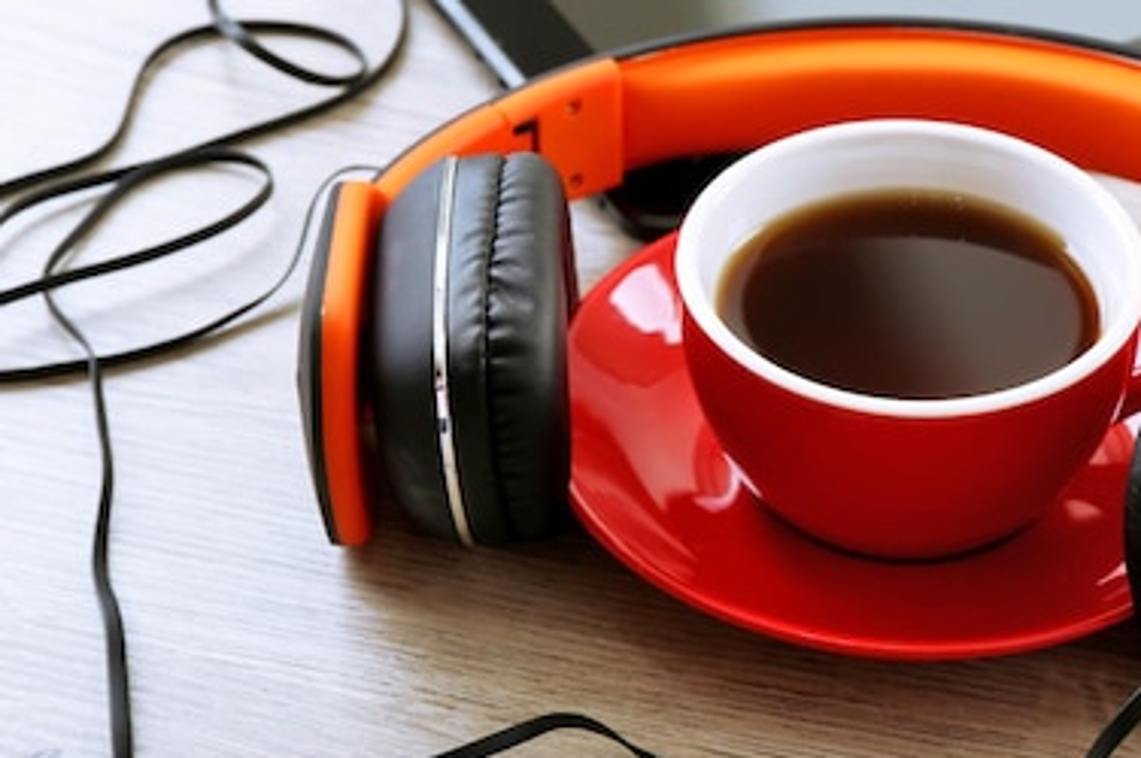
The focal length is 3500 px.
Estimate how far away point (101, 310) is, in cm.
66.8
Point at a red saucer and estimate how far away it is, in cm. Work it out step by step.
Position in the image: (793, 571)
Endpoints: (575, 413), (1121, 620)
Apparent span = √((1121 - 575)² + (620 - 413)²) = 584 px
Actual span ≈ 10.0 cm
Depth = focal length × actual span / apparent span = 3500 × 10.0 / 584 = 59.9 cm
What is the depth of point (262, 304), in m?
0.672
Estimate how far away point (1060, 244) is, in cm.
61.6
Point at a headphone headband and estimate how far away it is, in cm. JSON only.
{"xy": [1060, 122], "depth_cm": 66.5}
